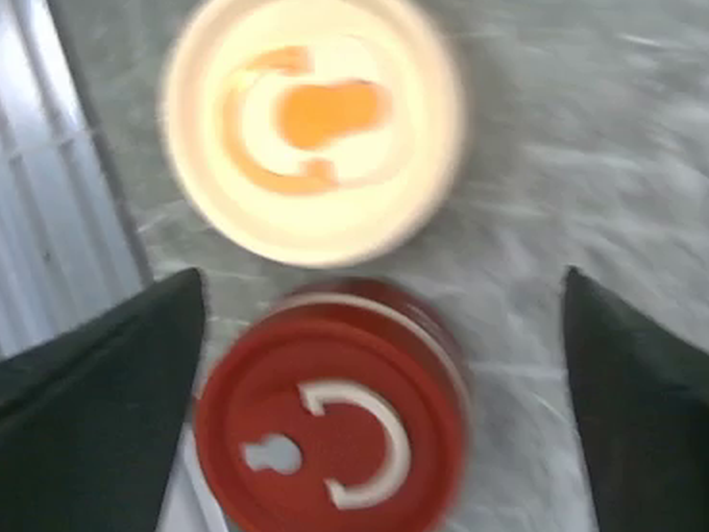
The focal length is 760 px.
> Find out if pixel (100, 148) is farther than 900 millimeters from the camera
No
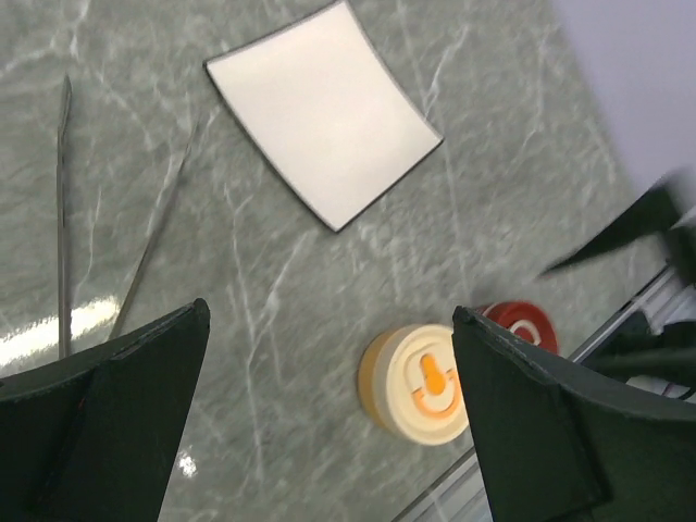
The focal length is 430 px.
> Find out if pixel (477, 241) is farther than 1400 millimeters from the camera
No
